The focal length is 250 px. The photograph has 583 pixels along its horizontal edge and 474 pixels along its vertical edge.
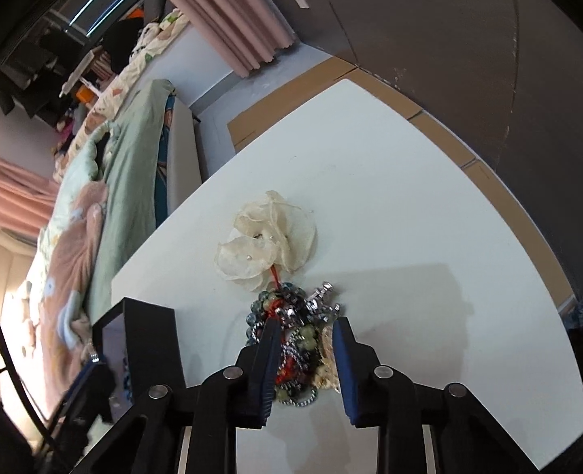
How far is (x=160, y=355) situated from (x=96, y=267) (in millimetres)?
382

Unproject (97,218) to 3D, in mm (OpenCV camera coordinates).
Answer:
(-469, -59, 469)

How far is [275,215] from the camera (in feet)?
0.54

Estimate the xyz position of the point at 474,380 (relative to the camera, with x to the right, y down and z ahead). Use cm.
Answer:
(9.8, 7.4, 9.0)

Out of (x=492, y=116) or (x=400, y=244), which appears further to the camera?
(x=492, y=116)

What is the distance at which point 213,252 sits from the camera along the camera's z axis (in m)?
0.22

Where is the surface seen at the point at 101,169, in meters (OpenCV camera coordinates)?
(-0.657, -0.252, 0.655)

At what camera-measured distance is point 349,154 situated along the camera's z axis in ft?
0.60

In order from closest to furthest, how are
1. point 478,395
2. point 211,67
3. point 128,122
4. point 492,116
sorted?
point 478,395, point 492,116, point 128,122, point 211,67

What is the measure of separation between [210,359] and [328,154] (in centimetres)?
19.5

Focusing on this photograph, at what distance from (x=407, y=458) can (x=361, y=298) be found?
0.11m

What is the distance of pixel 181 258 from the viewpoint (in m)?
0.24

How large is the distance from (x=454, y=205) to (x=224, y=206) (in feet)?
0.64

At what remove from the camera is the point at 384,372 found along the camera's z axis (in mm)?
63

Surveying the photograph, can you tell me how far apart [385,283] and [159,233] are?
0.27 meters

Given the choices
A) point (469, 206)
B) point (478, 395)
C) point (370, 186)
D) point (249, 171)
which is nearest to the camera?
point (478, 395)

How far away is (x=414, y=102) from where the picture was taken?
27.37 inches

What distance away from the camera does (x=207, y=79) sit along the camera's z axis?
1.32 metres

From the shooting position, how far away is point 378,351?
4.93 inches

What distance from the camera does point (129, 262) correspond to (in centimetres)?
30.9

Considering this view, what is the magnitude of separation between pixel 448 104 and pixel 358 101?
0.55 meters

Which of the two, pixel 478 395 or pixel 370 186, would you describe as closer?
pixel 478 395

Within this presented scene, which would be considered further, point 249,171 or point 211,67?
point 211,67
